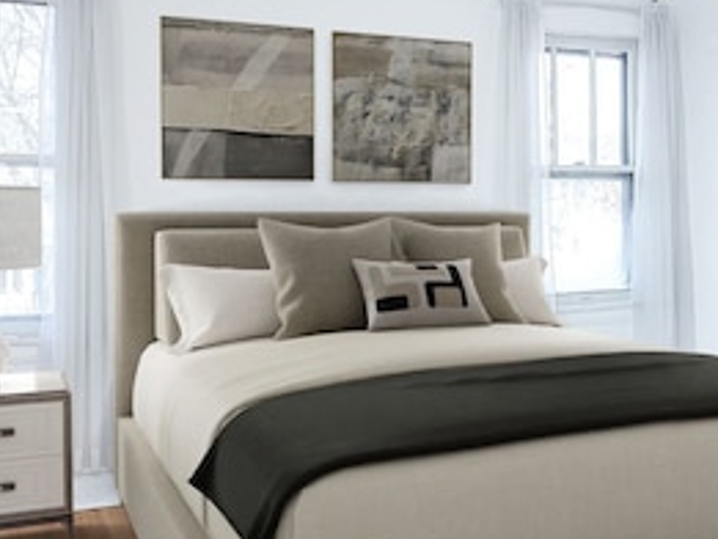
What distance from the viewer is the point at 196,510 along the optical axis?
2.32 m

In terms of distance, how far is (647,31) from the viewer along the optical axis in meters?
4.79

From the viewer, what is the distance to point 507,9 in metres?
4.44

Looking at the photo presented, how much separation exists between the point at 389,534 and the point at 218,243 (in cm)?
211

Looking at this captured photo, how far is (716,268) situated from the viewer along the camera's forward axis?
15.7 ft

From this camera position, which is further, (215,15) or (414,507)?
(215,15)

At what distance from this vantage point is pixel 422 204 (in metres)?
4.33

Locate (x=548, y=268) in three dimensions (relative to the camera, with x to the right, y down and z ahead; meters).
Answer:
(1.03, -0.01, 4.60)

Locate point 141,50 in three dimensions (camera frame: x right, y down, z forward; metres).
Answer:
(-0.97, -0.98, 3.72)

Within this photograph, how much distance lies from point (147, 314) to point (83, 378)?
367 mm

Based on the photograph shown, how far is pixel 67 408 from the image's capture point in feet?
9.97

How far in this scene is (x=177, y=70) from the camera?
3.78 m

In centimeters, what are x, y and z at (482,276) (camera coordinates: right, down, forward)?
(53, 3, 364)

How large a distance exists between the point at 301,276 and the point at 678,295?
253cm

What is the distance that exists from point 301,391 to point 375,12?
2.53 metres

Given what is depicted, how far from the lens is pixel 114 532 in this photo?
3.31m

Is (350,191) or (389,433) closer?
(389,433)

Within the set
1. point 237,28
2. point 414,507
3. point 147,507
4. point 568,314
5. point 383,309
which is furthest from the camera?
point 568,314

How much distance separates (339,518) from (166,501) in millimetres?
982

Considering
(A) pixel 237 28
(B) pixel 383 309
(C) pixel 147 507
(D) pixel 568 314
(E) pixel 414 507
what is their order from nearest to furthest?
1. (E) pixel 414 507
2. (C) pixel 147 507
3. (B) pixel 383 309
4. (A) pixel 237 28
5. (D) pixel 568 314

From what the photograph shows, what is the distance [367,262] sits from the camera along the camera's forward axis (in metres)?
3.42

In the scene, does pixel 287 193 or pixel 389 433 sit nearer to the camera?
pixel 389 433

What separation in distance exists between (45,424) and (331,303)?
113 cm
